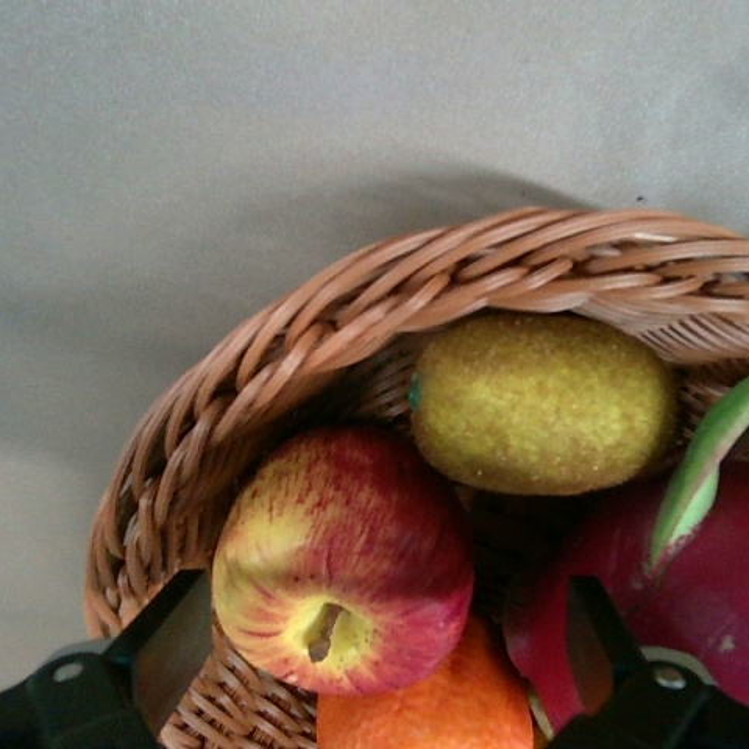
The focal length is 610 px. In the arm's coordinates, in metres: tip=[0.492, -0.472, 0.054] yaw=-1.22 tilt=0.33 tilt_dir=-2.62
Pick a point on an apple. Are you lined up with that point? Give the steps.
Apple: at (340, 559)
Where the gripper would land: (389, 609)
Gap right in the image ≈ -0.010 m
Gap up in the image ≈ 0.027 m
Image right, in the arm's axes = (cos(yaw), sin(yaw)) = (cos(-1.22), sin(-1.22)) = (0.344, -0.939)
Image up, in the arm's axes = (-sin(yaw), cos(yaw)) = (0.939, 0.344)
Move = gap right × image right + gap up × image up = -0.010 × (0.344, -0.939) + 0.027 × (0.939, 0.344) = (0.022, 0.019) m
Goal = tip + move = (0.492, -0.472) + (0.022, 0.019) = (0.514, -0.453) m
Length of the move = √(0.022² + 0.019²) = 0.029 m
Lined up (within 0.02 m)? 0.029 ≥ 0.02, so no
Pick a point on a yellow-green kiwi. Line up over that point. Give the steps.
Yellow-green kiwi: at (542, 403)
Where the gripper would land: (389, 609)
Gap right in the image ≈ 0.037 m
Gap up in the image ≈ 0.063 m
Image right, in the arm's axes = (cos(yaw), sin(yaw)) = (cos(-1.22), sin(-1.22)) = (0.344, -0.939)
Image up, in the arm's axes = (-sin(yaw), cos(yaw)) = (0.939, 0.344)
Move = gap right × image right + gap up × image up = 0.037 × (0.344, -0.939) + 0.063 × (0.939, 0.344) = (0.072, -0.013) m
Goal = tip + move = (0.492, -0.472) + (0.072, -0.013) = (0.564, -0.485) m
Length of the move = √(0.072² + (-0.013)²) = 0.073 m
Lined up to begin with (within 0.02 m)? 0.073 ≥ 0.02, so no
